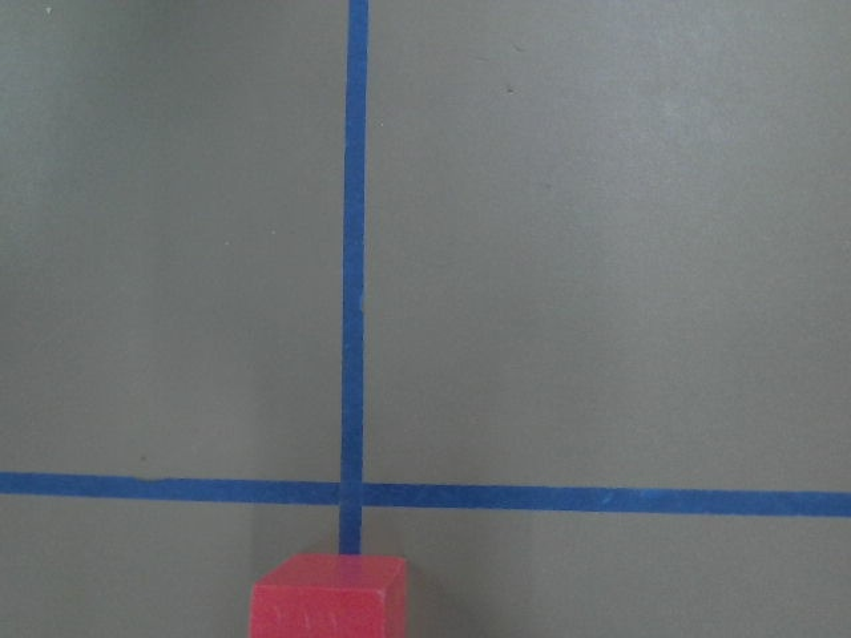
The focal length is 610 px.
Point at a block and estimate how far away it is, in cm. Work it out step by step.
Location: (321, 594)
Edges: (251, 596), (404, 596)
Size in the image = 404 - 251 = 153 px
Actual size ~ 6.0 cm
Distance from the camera = focal length * actual size / size in the image = 610 * 6.0 / 153 = 23.9 cm
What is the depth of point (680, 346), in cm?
26.4
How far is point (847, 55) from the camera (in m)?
0.274
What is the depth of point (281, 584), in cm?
22.3
